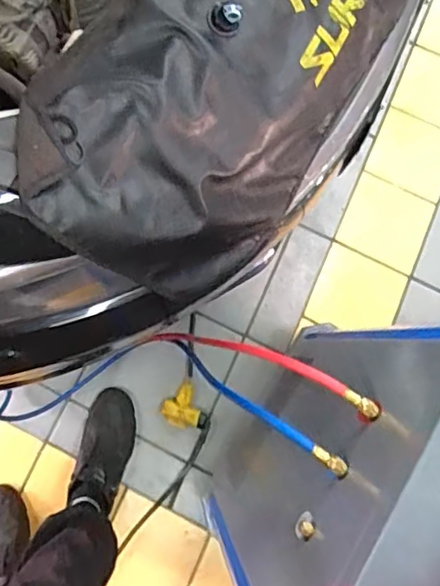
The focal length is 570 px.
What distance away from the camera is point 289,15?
691 mm

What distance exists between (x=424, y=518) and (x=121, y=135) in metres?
0.46

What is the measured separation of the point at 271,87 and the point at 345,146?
0.26 metres

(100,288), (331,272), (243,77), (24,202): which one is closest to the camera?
(24,202)

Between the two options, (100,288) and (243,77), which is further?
(100,288)

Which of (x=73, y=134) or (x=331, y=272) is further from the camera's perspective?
(x=331, y=272)

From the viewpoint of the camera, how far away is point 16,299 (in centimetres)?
68.9

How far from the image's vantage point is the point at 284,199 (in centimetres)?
82.3

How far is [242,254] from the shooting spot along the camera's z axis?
2.701 ft

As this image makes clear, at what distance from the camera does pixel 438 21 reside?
1538 mm

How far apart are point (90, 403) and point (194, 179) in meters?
0.83

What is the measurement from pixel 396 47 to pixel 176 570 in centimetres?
115.1

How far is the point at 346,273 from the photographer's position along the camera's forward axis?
157.3 cm

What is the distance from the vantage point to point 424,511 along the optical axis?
1.780 ft

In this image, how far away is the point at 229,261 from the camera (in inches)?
32.09

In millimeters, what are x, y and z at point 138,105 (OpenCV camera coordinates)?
(-92, -215, 620)

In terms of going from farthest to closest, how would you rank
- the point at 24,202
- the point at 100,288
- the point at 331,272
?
1. the point at 331,272
2. the point at 100,288
3. the point at 24,202

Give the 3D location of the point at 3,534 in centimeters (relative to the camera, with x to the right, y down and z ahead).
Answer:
(-45.6, 48.8, 127.3)

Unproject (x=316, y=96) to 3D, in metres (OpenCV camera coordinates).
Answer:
(0.127, -0.258, 0.729)

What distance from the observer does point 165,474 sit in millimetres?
1378

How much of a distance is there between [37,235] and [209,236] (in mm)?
226

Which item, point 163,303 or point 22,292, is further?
point 163,303

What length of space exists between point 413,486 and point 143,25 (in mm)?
551
